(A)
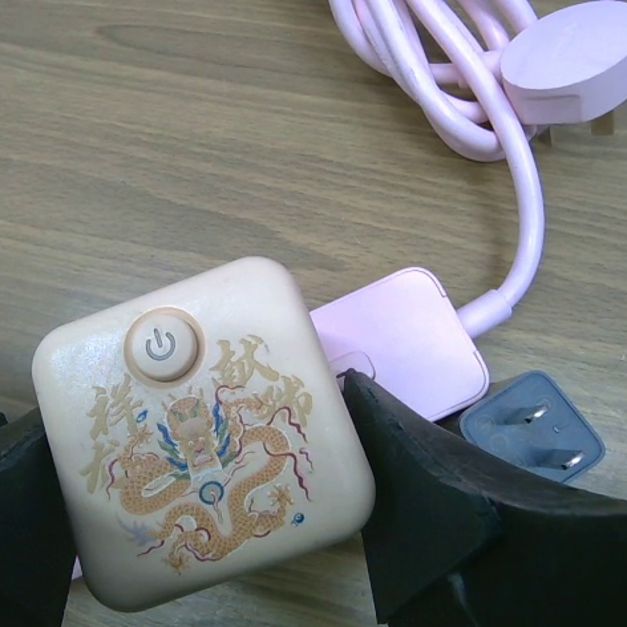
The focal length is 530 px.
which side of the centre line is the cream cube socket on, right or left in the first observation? left
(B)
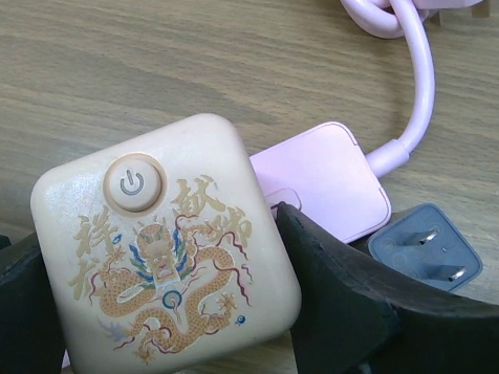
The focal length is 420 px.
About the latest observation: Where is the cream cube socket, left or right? left
